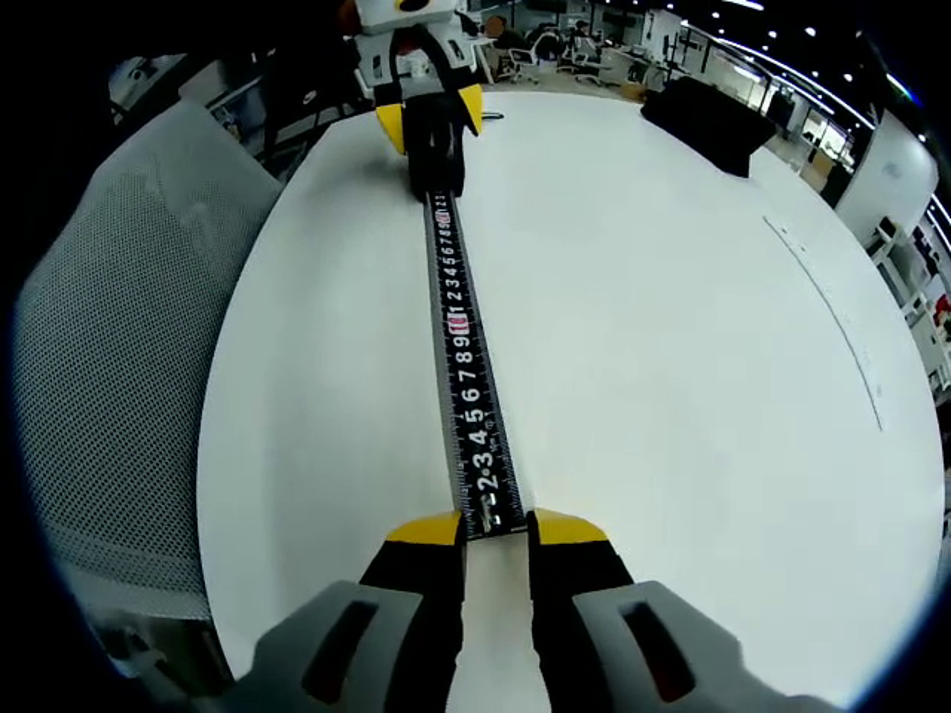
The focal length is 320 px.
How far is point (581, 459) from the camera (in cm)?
13.8
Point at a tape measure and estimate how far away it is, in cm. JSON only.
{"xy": [477, 444], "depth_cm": 13.0}
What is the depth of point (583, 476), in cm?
13.5
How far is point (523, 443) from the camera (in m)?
0.143
